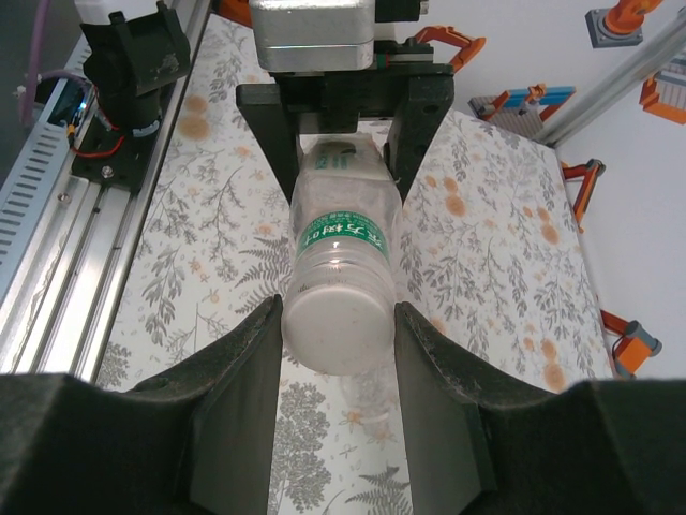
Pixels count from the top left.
1. Depth reading at point (145,84)?
I'd say 411 mm.
2. How far would I have to move to get from point (567,350) to point (54,229) in a straight line?
About 692 mm, straight-line.
3. Please report the distance between the lens and point (567,350).
It's 640 mm away.
4. Distance of point (453,126) from the lens?
Roughly 773 mm.
5. Which has more distance from the camera: point (426,347) or point (148,455)?
The farther one is point (426,347).
6. Give me the range from the camera to point (54,229).
Its depth is about 422 mm.
